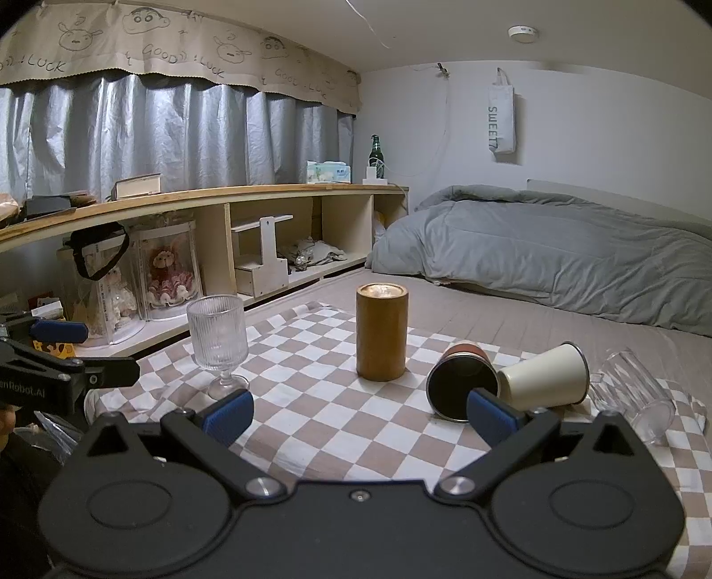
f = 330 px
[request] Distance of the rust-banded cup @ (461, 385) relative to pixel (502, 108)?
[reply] I'd say 1.25 m.
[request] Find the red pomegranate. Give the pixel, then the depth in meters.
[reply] I don't see any red pomegranate in this image.
